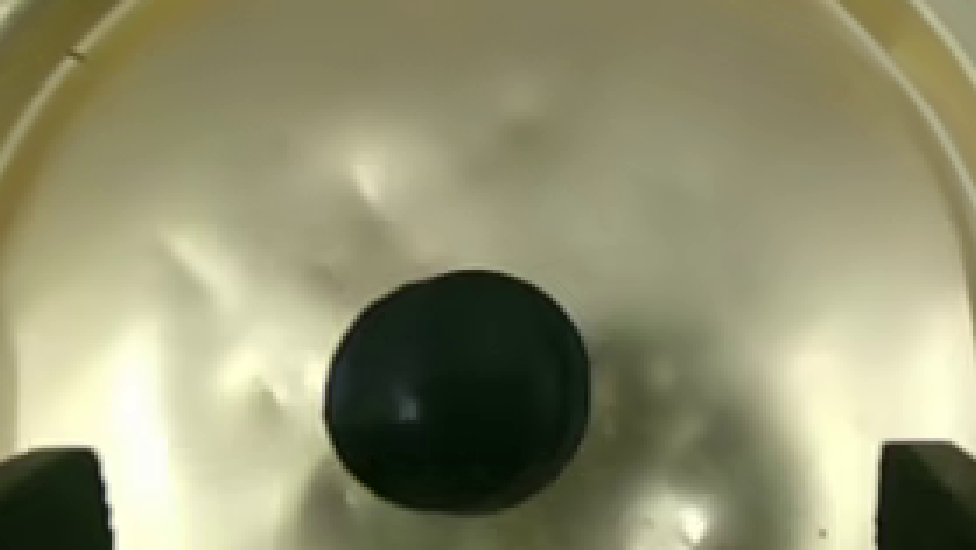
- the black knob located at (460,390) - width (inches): 1.2
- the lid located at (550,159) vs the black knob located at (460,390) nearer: black knob
